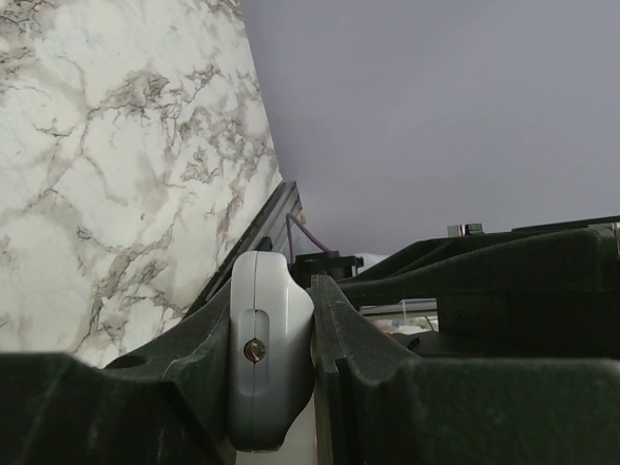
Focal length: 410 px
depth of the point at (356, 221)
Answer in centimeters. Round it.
81
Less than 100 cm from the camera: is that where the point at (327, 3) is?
Yes.
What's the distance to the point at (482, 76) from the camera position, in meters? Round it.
0.66
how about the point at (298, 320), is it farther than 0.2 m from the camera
No.
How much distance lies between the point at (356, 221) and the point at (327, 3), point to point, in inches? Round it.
15
